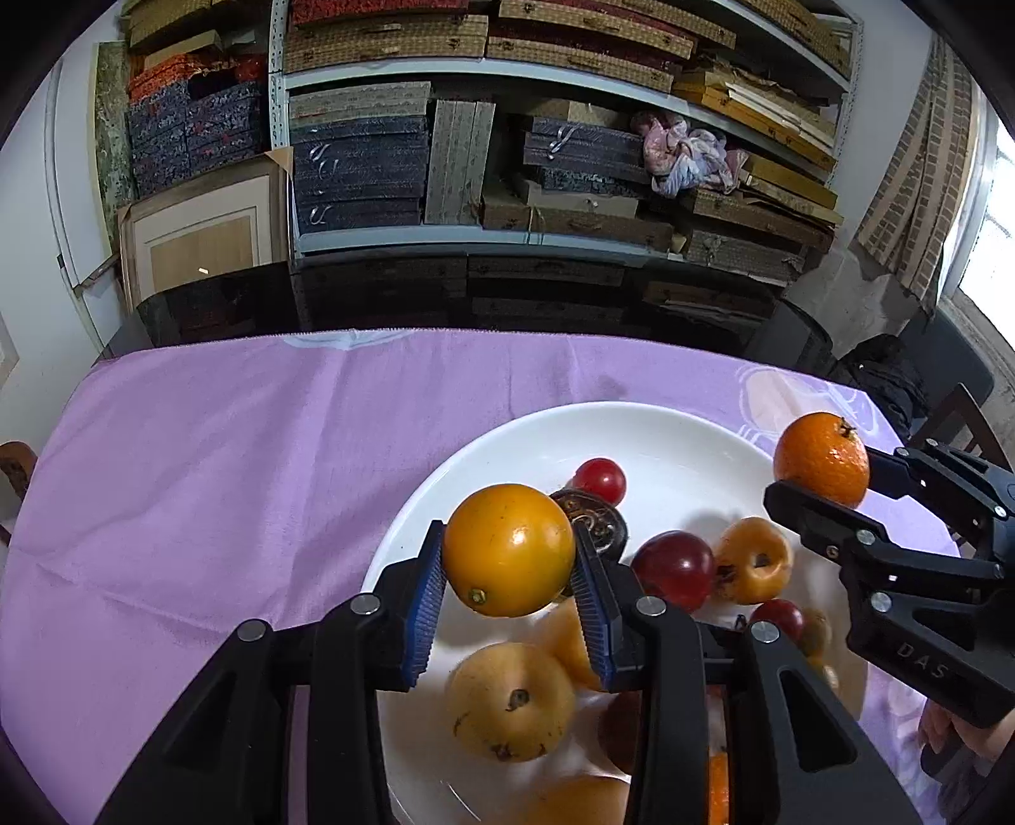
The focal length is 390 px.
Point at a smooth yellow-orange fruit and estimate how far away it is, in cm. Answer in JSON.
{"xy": [509, 539], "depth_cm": 9.6}
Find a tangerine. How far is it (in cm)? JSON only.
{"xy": [819, 454], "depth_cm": 11.1}
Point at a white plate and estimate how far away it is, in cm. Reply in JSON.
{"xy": [696, 476], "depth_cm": 21.3}
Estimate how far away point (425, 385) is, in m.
0.27
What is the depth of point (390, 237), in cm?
103.8
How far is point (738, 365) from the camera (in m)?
0.33
